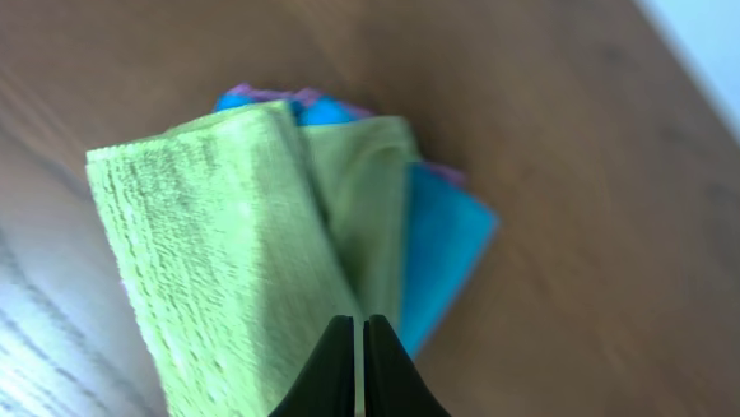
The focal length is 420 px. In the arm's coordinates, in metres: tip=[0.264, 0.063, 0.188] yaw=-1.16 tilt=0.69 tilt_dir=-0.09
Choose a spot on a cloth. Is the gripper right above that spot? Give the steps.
Cloth: pixel (260, 239)
Where the gripper would land: (272, 293)
Gap right in the picture ~ -0.007 m
Gap up in the picture ~ 0.022 m
Picture right, in the arm's axes = (cos(yaw), sin(yaw)) = (cos(-1.16), sin(-1.16)) = (0.399, -0.917)
Picture up, in the arm's axes = (-sin(yaw), cos(yaw)) = (0.917, 0.399)
Move = gap right * picture right + gap up * picture up = -0.007 * (0.399, -0.917) + 0.022 * (0.917, 0.399) = (0.017, 0.015) m
New position = tip + move = (0.264, 0.063) + (0.017, 0.015) = (0.281, 0.078) m
Length of the move = sqrt(0.017**2 + 0.015**2) = 0.023 m
Lined up (within 0.02 m)? 0.023 >= 0.02, so no
